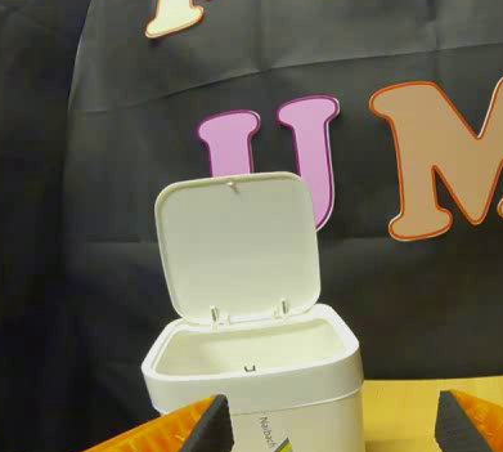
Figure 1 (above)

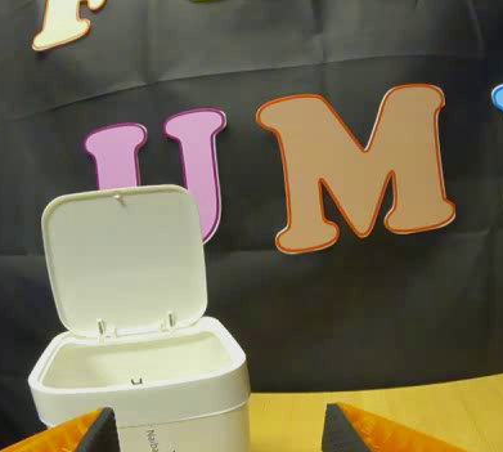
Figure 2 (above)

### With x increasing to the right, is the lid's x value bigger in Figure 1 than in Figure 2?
yes

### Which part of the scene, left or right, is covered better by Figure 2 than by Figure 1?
right

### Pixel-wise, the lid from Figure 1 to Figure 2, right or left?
left

